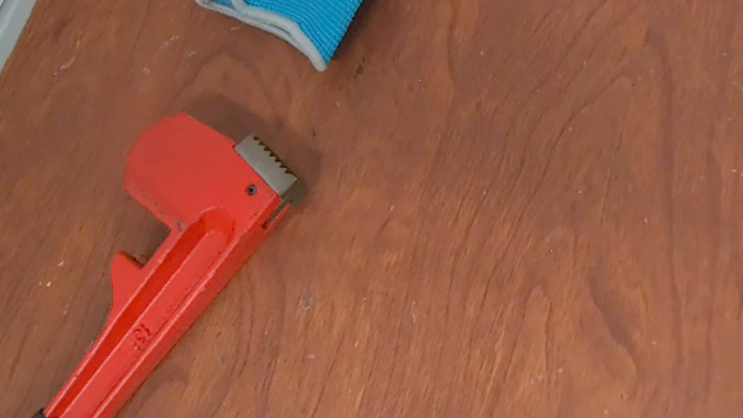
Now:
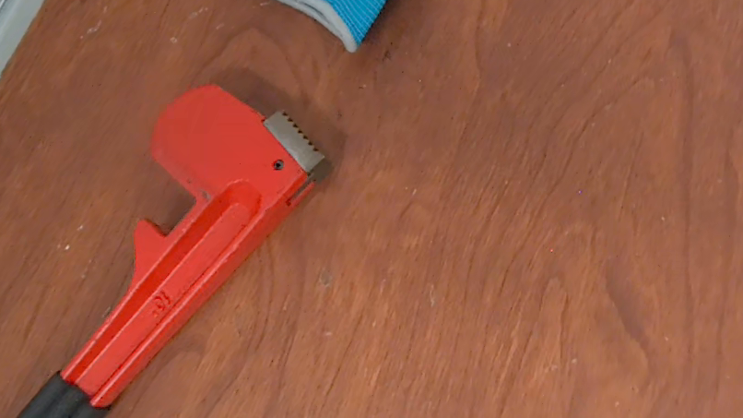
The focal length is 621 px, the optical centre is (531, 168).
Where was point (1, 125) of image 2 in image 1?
out of view
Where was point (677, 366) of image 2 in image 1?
[665, 370]
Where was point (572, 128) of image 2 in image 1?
[549, 134]
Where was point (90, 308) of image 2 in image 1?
[73, 344]
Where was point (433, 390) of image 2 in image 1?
[418, 408]
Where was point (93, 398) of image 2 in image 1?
out of view
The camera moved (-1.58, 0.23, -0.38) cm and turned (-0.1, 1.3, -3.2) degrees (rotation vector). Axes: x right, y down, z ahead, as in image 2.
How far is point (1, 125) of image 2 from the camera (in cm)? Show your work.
In image 1: out of view, so can't triangulate
Depth by eye ≈ 25.6 cm
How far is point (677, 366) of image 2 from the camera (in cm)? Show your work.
In image 1: (665, 370)
Lens distortion: small, but non-square pixels can throw off triangulation
Depth by eye ≈ 25.3 cm
